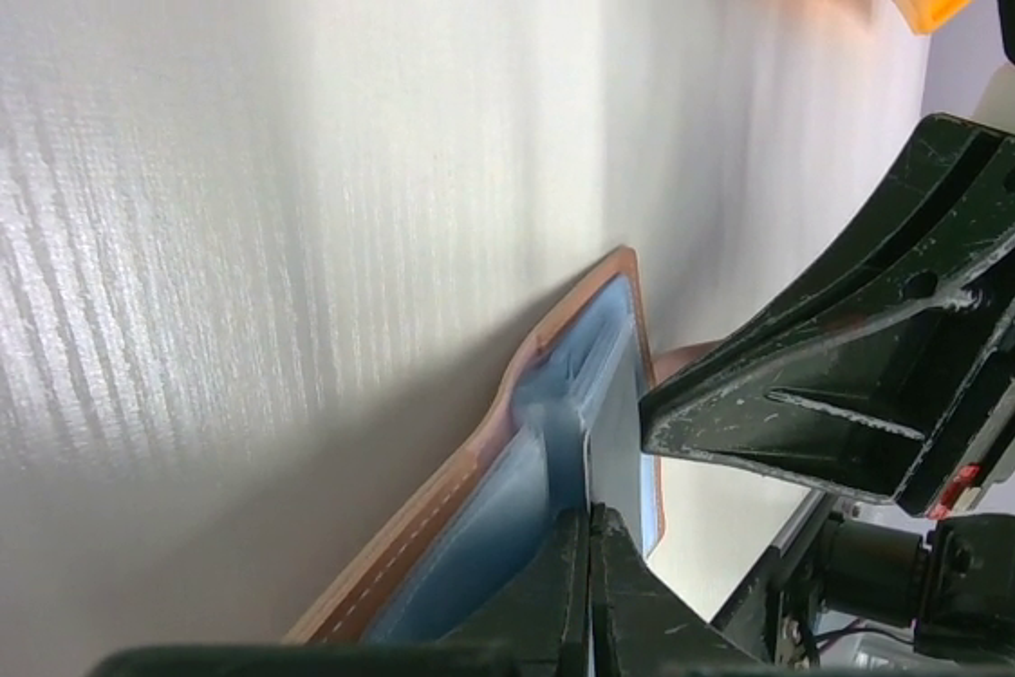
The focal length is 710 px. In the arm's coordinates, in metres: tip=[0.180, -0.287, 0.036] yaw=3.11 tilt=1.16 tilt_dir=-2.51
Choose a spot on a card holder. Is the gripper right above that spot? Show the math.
Card holder: at (515, 497)
Going straight down, the gripper lands at: (493, 503)
Offset right in the picture ≈ -0.019 m (as if seen from straight overhead; perspective puts the point's pixel right of the landing spot)
Offset up in the picture ≈ 0.011 m
Picture right, in the arm's axes = (cos(yaw), sin(yaw)) = (cos(3.11), sin(3.11)) = (-1.000, 0.032)
Picture up, in the arm's axes = (-sin(yaw), cos(yaw)) = (-0.032, -1.000)
Move = offset right * picture right + offset up * picture up = -0.019 * (-1.000, 0.032) + 0.011 * (-0.032, -1.000) = (0.019, -0.012) m
New position = tip + move = (0.180, -0.287) + (0.019, -0.012) = (0.199, -0.299) m
Distance to move = sqrt(0.019^2 + (-0.012)^2) = 0.022 m
Lined up (within 0.02 m)? 0.022 >= 0.02, so no
